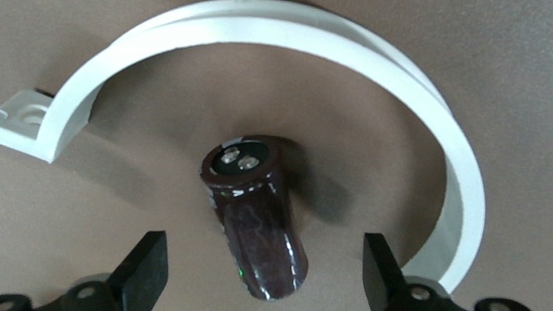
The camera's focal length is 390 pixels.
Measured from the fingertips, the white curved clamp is 103 millimeters away.
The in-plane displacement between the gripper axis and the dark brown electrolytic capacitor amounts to 1 millimeter left and 23 millimeters up.
